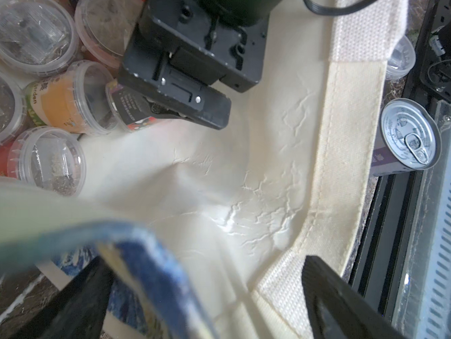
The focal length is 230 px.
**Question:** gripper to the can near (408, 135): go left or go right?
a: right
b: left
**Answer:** a: right

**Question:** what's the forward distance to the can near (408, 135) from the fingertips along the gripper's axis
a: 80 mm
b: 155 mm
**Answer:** b: 155 mm

